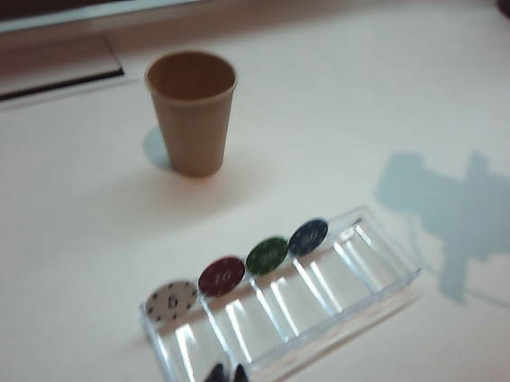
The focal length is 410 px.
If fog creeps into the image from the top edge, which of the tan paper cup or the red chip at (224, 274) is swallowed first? the tan paper cup
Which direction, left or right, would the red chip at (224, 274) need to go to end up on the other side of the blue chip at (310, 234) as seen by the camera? right
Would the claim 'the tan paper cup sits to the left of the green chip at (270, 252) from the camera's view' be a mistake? no
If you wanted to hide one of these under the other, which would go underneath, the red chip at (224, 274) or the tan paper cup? the red chip
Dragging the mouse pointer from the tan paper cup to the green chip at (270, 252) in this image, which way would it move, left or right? right
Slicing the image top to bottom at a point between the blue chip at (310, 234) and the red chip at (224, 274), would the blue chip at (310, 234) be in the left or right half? right
